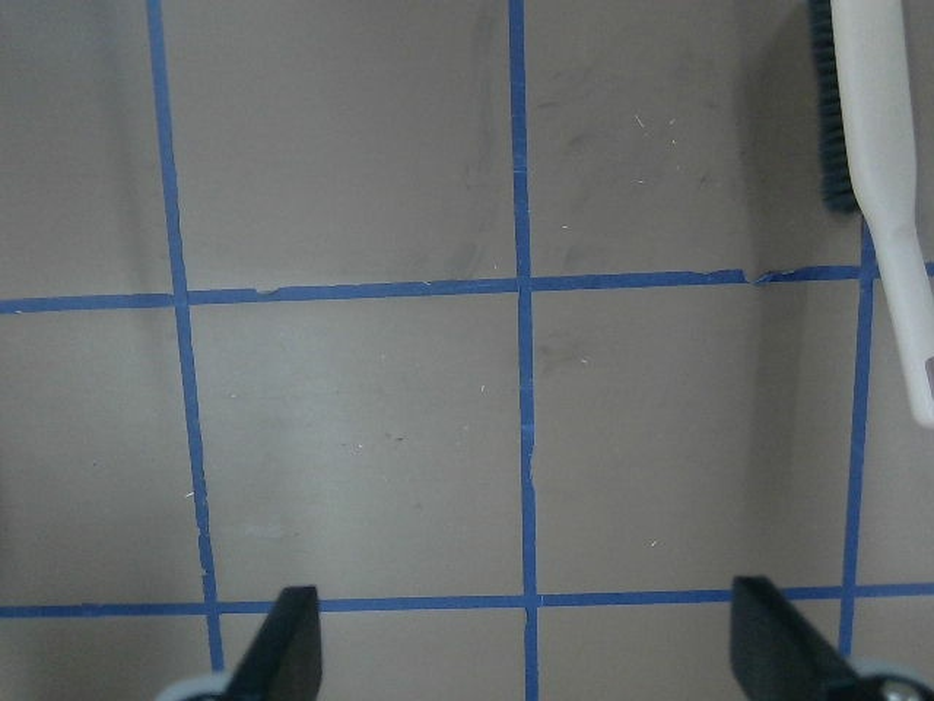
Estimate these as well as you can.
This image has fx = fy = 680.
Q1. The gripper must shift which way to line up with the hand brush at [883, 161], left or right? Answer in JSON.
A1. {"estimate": "right"}

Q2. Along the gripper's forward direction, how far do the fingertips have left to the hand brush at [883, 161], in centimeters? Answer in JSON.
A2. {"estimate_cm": 26.1}

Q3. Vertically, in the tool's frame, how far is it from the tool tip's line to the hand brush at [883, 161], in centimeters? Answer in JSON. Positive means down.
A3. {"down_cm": -14.6}

